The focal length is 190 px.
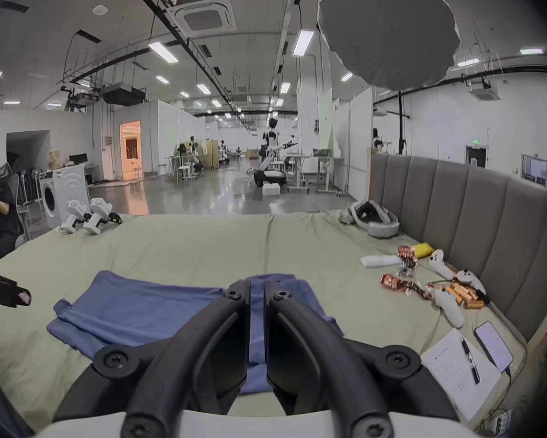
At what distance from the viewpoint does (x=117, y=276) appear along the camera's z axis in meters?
0.442

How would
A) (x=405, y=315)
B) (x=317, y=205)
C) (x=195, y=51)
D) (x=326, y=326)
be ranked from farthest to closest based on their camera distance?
(x=195, y=51), (x=317, y=205), (x=405, y=315), (x=326, y=326)

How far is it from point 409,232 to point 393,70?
91.9 centimetres

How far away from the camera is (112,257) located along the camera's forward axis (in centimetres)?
53.7

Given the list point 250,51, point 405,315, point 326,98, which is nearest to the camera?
point 405,315

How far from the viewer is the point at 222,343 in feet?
0.221

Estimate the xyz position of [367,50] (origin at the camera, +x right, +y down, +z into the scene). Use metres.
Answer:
(0.572, -0.938, 0.733)

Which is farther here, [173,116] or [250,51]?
[173,116]

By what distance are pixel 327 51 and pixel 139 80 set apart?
678.8cm

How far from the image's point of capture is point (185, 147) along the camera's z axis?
5.778 m

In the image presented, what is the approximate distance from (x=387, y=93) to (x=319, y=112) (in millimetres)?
5712

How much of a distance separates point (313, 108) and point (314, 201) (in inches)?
149.97

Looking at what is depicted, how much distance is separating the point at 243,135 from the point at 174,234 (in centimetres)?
670.8

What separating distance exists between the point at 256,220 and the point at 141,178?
6.958 meters

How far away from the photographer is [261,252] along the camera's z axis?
2.202ft

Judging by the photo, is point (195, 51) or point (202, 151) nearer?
point (195, 51)

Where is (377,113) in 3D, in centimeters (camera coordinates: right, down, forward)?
(504.4, -482.9, 744.0)

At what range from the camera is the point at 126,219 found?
2.965ft

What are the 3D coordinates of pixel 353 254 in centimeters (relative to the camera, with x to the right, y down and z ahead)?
(28.6, 12.8, 64.7)

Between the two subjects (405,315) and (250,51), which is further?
(250,51)

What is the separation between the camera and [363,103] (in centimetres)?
238.2

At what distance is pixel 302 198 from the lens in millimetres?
3425

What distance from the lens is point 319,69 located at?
4.890m
